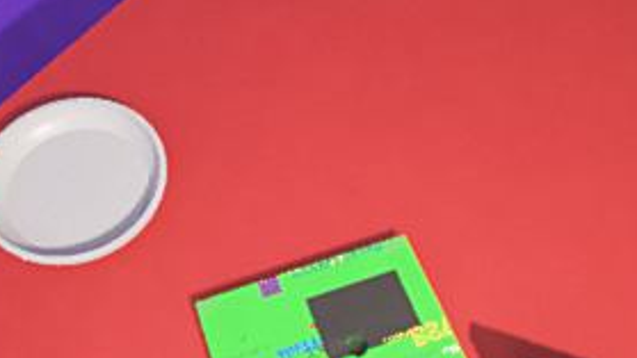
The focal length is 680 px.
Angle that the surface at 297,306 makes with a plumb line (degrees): 90
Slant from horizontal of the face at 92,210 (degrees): 0
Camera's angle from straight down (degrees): 31
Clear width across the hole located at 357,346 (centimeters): 1
